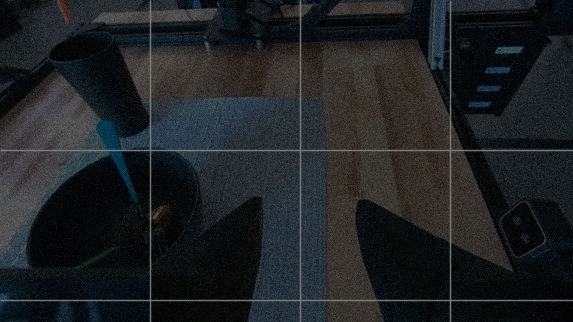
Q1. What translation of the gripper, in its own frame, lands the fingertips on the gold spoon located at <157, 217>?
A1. 15.0 cm left, 10.4 cm down and 17.3 cm forward to get there.

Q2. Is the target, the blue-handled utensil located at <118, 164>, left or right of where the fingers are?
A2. Left, no doubt.

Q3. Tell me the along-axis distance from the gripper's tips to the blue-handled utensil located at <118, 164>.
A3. Still 18.5 cm.

